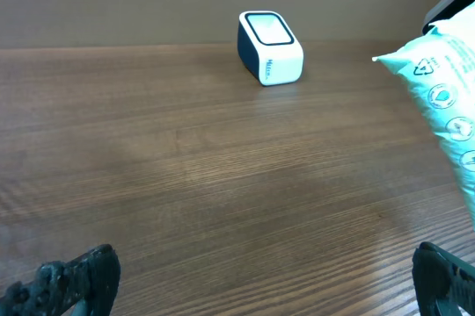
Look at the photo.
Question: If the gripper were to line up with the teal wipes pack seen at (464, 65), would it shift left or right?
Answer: For the teal wipes pack seen at (464, 65), it's right.

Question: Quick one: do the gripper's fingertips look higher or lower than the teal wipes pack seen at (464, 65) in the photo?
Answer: The gripper's fingertips are lower in the photo.

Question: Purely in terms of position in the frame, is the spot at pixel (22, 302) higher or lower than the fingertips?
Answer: In the frame, the spot at pixel (22, 302) appears lower than the fingertips.

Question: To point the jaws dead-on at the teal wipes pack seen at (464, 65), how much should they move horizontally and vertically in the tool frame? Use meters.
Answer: In the gripper's own frame, pointing the fingers straight at the teal wipes pack seen at (464, 65) calls for a shift of 0.091 m right and 0.054 m up.

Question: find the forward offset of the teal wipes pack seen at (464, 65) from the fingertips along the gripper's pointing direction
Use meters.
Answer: Something like 0.064 m.

